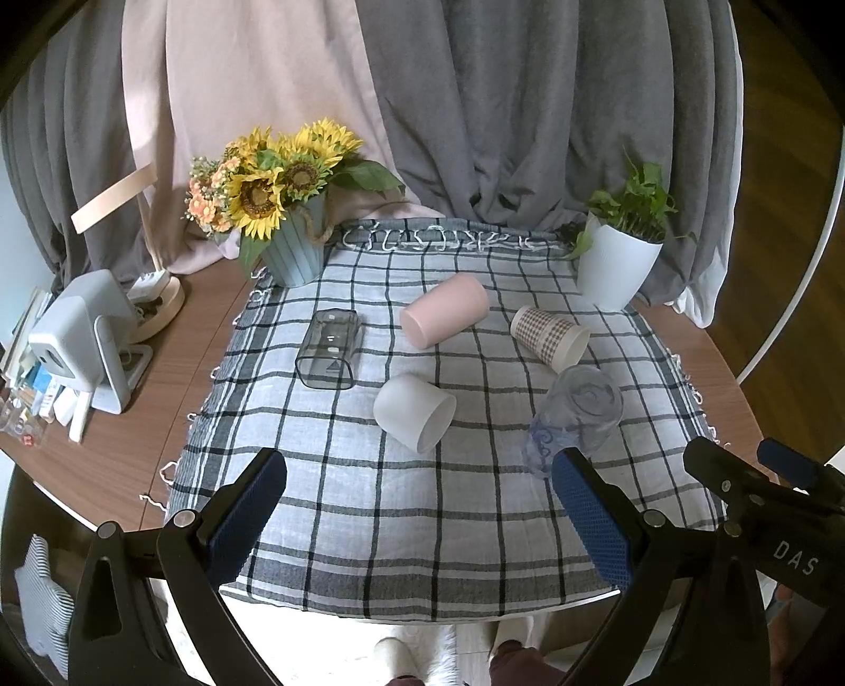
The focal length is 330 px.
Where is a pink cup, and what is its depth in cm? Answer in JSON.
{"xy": [444, 318], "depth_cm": 41.2}
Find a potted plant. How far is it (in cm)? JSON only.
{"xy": [618, 259], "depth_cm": 42.9}
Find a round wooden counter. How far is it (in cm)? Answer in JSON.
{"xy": [175, 380], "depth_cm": 39.6}
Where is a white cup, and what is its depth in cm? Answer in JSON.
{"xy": [415, 412], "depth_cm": 30.0}
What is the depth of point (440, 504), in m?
0.298
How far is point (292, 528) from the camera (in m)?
0.273
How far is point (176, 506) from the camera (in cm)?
27.0
